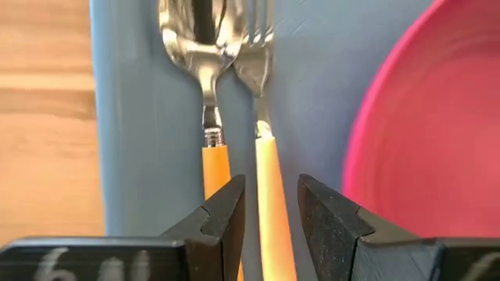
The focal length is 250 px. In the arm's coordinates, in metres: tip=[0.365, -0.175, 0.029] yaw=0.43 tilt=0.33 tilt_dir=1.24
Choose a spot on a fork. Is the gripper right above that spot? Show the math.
Fork: pixel (266, 140)
Spot straight below the gripper: (261, 175)
Gap right in the image: about 0.003 m
Gap up in the image: about 0.018 m
Image right, in the arm's axes = (cos(yaw), sin(yaw)) = (cos(0.43), sin(0.43)) = (0.909, 0.417)
Image up, in the arm's axes = (-sin(yaw), cos(yaw)) = (-0.417, 0.909)
Move = gap right * image right + gap up * image up = 0.003 * (0.909, 0.417) + 0.018 * (-0.417, 0.909) = (-0.005, 0.018) m
Goal = tip + move = (0.365, -0.175) + (-0.005, 0.018) = (0.360, -0.157) m
Distance to move = sqrt((-0.005)^2 + 0.018^2) = 0.019 m
Lined up (within 0.02 m)? 0.019 < 0.02, so yes
